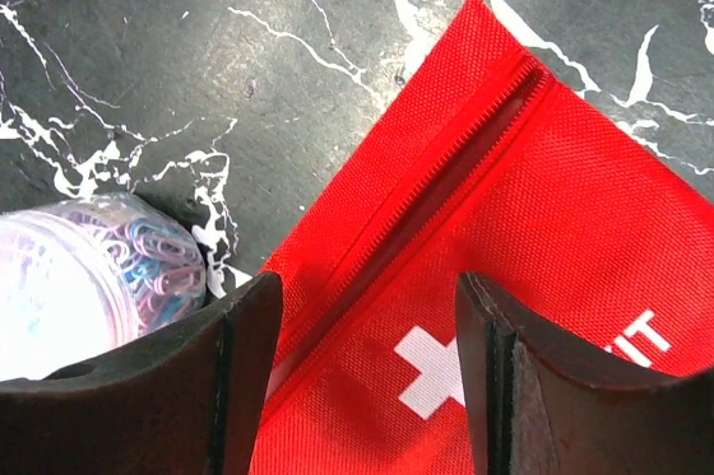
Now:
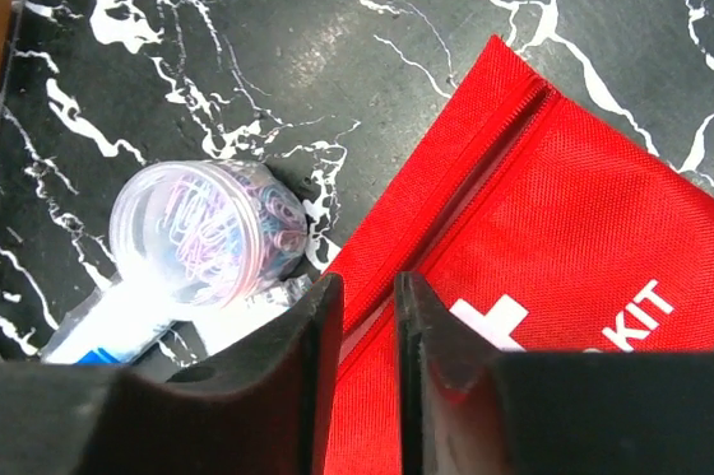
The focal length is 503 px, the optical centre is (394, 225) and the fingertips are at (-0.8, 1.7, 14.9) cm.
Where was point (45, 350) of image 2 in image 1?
out of view
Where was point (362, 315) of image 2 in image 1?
[288, 352]
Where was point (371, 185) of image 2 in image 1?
[267, 193]
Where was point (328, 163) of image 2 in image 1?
[210, 177]
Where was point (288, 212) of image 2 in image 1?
[171, 246]
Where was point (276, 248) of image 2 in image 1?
[160, 297]
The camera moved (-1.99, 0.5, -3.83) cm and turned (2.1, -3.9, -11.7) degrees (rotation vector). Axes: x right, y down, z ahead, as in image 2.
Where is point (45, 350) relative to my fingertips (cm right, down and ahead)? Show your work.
In image 1: out of view, so can't triangulate
Depth by eye: about 24.1 cm
Right of the camera: about -17.0 cm
Down from the camera: about 6.1 cm
Offset = (right, down, depth) - fingertips = (-17.0, 6.1, 24.1) - (-0.8, 1.7, 14.9) = (-16.2, 4.4, 9.2) cm
Would closing now pinch that exact spot? no
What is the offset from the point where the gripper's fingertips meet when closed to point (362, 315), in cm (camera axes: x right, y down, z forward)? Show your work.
In image 1: (288, 352)
Lens distortion: small
Corrected for the turn = (288, 352) rotated by (-2.1, 3.9, 11.7) degrees = (297, 349)
Parallax in x = 297 - 362 = -65 px
Pixels from centre = 297 - 394 = -97 px
Depth = (focal length * move right - pixels from centre * move ahead) / parallax = (503 * (-1.99) - (-97) * (-3.83)) / (-65) = (-1000.97 - 371.51) / (-65) = -1372.48 / (-65) = 21.1 cm
Right of the camera = (x - centre x) * depth / focal length = (362 - 394) * 21.1 / 503 = -1.3 cm
Down from the camera = (y - centre y) * depth / focal length = (315 - 225) * 21.1 / 503 = 3.8 cm
Offset = (right, down, depth) - fingertips = (-1.3, 3.8, 21.1) - (-0.8, 1.7, 14.9) = (-0.5, 2.1, 6.2) cm
Would closing now pinch that exact spot? no
